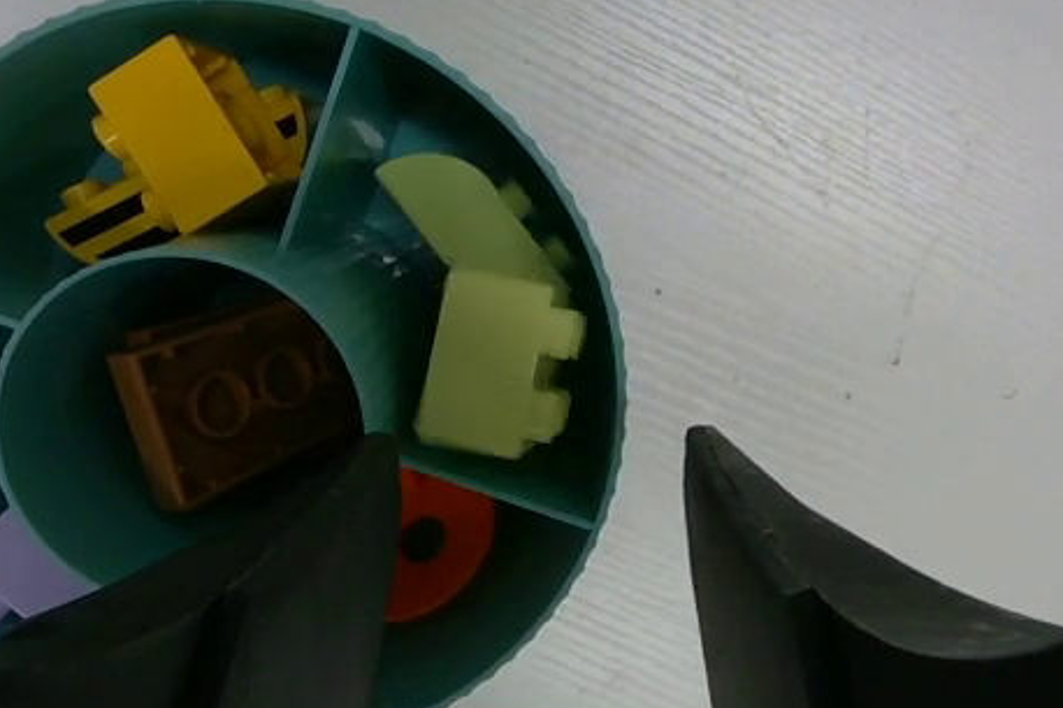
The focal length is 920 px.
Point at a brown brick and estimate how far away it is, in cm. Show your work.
Position in the image: (233, 400)
Edges: (207, 317), (263, 474)
Size in the image = √((263 - 207)² + (474 - 317)²) = 167 px
Actual size ≈ 3.4 cm
Distance = focal length × actual size / size in the image = 920 × 3.4 / 167 = 18.7 cm
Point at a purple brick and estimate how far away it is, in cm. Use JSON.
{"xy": [1, 569], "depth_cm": 16.2}
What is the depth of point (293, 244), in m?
0.16
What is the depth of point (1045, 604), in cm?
28.4
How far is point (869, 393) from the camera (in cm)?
27.1
